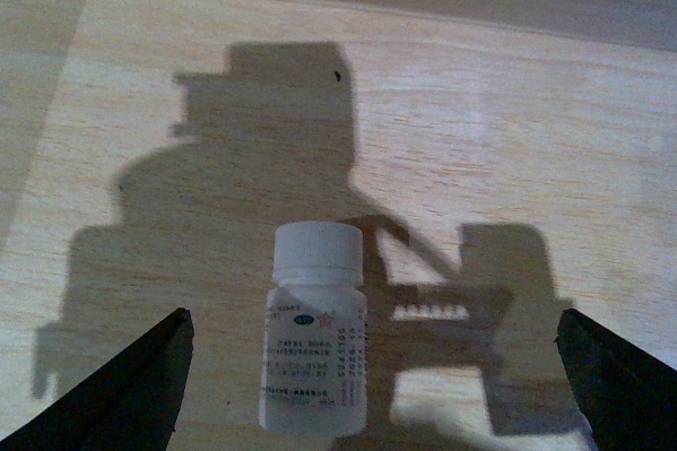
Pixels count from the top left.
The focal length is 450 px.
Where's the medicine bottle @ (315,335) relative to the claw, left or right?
left

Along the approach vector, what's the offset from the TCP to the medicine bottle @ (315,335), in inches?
about 0.4 in

